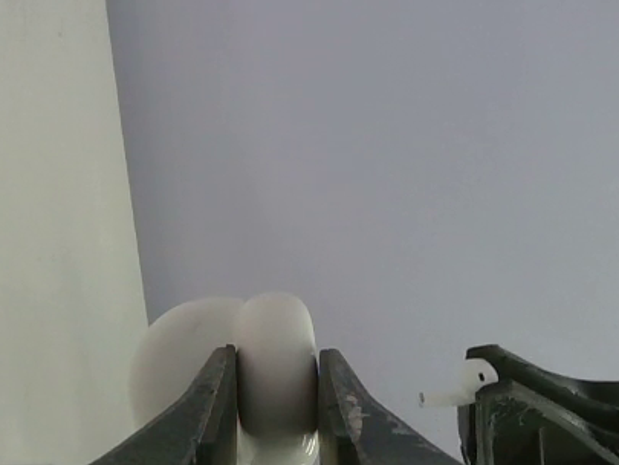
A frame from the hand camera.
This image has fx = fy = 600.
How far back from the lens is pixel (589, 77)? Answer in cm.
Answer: Somewhere near 83.1cm.
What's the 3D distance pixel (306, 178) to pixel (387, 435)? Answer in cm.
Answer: Around 74.2cm.
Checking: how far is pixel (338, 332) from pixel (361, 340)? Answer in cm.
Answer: My estimate is 3.4cm.
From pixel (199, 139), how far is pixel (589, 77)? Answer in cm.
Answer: I get 53.3cm.
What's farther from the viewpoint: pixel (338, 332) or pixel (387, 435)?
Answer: Pixel (338, 332), by depth.
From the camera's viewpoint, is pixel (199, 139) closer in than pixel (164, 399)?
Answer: no
